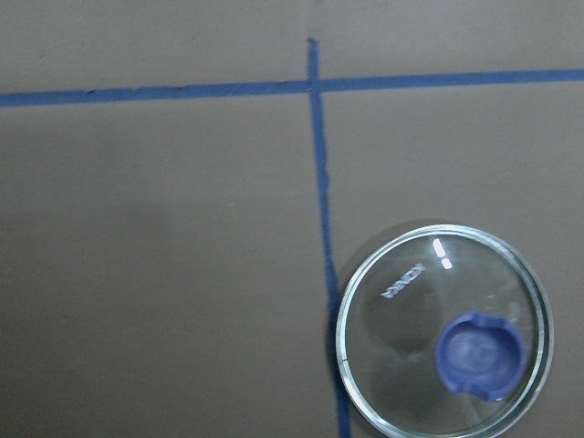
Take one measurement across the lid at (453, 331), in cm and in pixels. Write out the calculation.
Actual size ≈ 17.1 cm
Opposite edges: (337, 331), (552, 331)
Size in the image = 552 − 337 = 215 px
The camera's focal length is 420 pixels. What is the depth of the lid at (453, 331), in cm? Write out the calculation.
Distance = focal length × actual size ÷ size in the image = 420 × 17.1 ÷ 215 = 33.4 cm
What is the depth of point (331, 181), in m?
0.326
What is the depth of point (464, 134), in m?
0.336
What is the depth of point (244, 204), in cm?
31.9
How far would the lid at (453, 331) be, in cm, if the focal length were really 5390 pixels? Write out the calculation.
Distance = focal length × actual size ÷ size in the image = 5390 × 17.1 ÷ 215 = 428.7 cm
